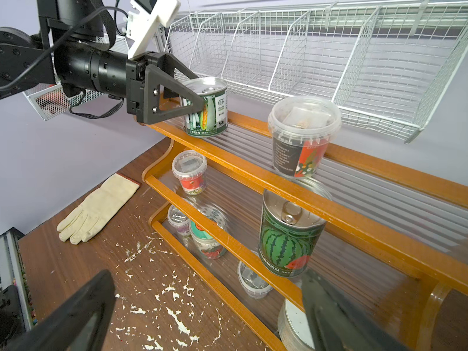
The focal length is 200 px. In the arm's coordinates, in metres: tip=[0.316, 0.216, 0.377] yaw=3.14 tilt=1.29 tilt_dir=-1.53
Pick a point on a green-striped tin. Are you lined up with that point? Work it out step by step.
Green-striped tin: pixel (287, 241)
Where the gripper would land if lowered vertically: below the image
Offset right in the image ≈ 0.077 m
Offset up in the image ≈ 0.080 m
Image right, in the arm's axes = (cos(yaw), sin(yaw)) = (cos(3.14), sin(3.14)) = (-1.000, 0.002)
Image up, in the arm's axes = (-sin(yaw), cos(yaw)) = (-0.002, -1.000)
Move = offset right × image right + offset up × image up = 0.077 × (-1.000, 0.002) + 0.080 × (-0.002, -1.000) = (-0.077, -0.080) m
Target = tip + move = (0.316, 0.216) + (-0.077, -0.080) = (0.239, 0.136) m
Distance to move = √((-0.077)² + (-0.080)²) = 0.111 m
Lined up (within 0.02 m)? 0.111 ≥ 0.02, so no
